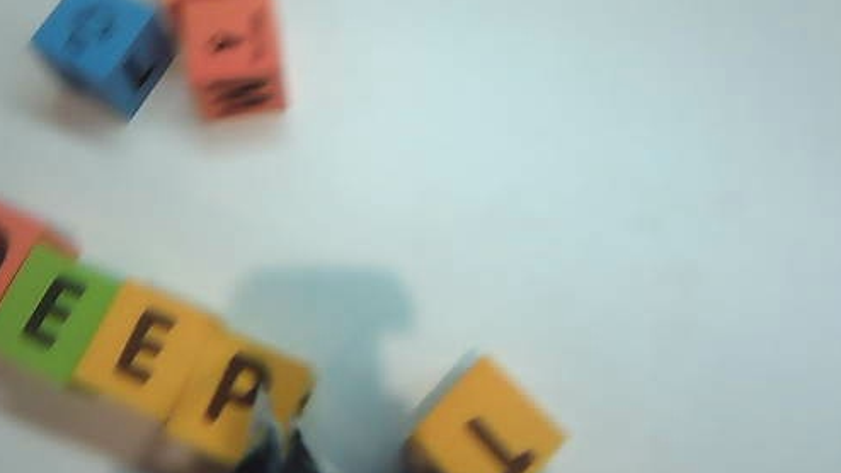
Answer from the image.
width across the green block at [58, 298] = 0.048 metres
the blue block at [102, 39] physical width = 0.067 metres
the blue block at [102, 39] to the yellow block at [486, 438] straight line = 0.280 metres
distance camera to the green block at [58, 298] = 0.369 metres
